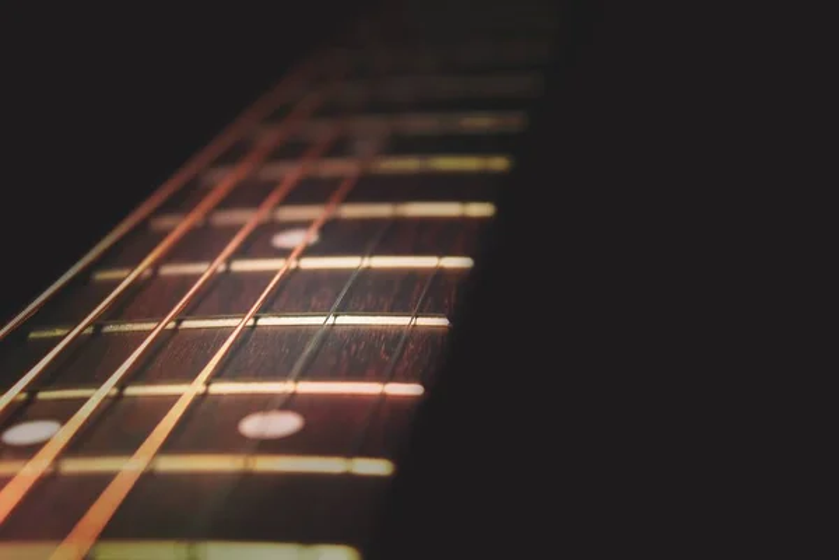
Need the metal fret at (381, 165)'s length.
A: 0.011 m
B: 0.018 m
C: 0.049 m
D: 0.030 m
C
dist the white fret marker dot at (270, 424) to the metal fret at (381, 165)?
A: 0.126 m
B: 0.075 m
B
Give me the depth of the white fret marker dot at (270, 424).
A: 0.125 m
B: 0.062 m
A
